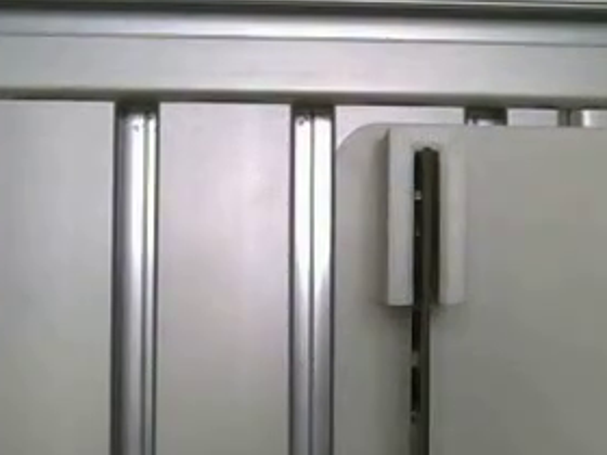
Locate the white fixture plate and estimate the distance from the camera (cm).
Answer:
[566, 449], 17.9 cm

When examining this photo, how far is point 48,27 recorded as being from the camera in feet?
0.645

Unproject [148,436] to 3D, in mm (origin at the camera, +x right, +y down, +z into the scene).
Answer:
(-34, 46, 186)

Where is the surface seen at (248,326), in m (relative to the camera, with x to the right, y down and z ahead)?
(-0.012, 0.022, 0.188)

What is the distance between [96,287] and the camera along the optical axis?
189mm

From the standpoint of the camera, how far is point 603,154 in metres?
0.185

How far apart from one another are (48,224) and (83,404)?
4.0 centimetres

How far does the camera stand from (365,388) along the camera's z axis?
7.19 inches

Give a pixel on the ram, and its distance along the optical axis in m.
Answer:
(419,384), 0.176 m

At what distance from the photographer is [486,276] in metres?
0.183

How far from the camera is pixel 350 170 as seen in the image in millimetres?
186

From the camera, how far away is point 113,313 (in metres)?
0.189

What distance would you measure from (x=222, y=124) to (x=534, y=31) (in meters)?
0.075

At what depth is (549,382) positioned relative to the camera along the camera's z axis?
180mm

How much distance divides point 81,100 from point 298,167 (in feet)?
0.165

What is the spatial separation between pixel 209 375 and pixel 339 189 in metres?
0.050
